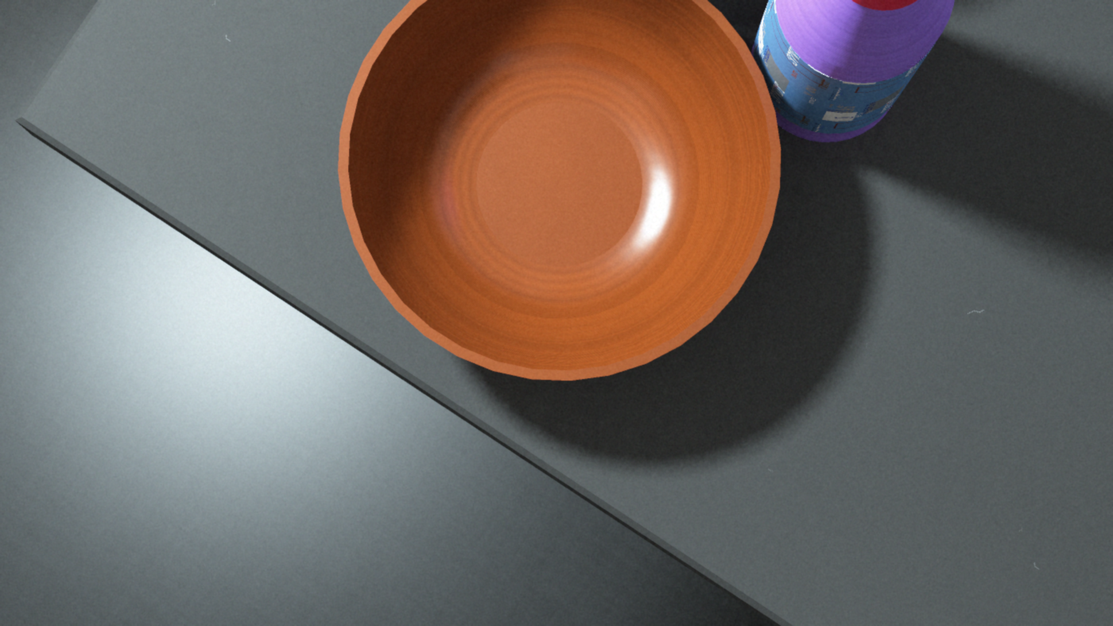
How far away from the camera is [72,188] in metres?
1.536

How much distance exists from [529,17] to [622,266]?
0.082 metres

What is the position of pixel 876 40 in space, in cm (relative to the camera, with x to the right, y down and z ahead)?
(8.6, -7.3, 66.5)

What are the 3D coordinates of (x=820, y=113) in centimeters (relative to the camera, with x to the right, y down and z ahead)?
(7.9, -5.9, 74.3)

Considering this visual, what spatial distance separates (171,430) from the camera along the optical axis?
1.519 meters

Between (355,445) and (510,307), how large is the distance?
0.763m

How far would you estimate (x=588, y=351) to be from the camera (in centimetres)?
74.8

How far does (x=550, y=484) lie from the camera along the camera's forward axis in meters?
1.516

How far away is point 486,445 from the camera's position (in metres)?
1.518

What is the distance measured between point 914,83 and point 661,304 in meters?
0.111

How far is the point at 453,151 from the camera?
2.556 feet

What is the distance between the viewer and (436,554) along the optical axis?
1.511 meters

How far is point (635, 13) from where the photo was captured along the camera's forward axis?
762 mm

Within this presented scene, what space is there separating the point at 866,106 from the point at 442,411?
32.13 inches

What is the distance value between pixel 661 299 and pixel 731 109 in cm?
6.2

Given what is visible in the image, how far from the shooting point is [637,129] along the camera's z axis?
2.560ft

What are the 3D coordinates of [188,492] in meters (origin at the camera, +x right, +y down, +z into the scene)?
(-0.224, 0.109, 1.515)

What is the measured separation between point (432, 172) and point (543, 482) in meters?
0.757

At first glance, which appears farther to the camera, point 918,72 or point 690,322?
point 918,72
